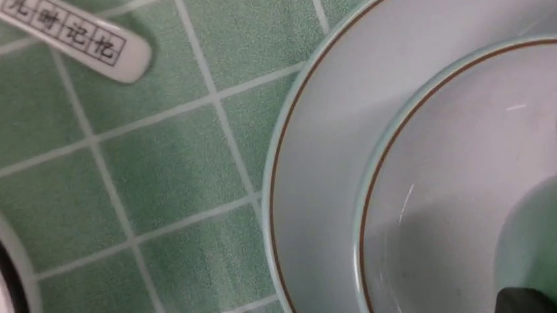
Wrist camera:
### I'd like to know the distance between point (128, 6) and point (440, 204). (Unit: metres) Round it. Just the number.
0.13

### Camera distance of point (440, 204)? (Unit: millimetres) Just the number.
215

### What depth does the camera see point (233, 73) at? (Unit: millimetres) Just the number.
217

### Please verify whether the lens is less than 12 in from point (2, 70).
yes

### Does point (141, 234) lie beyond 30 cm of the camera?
no

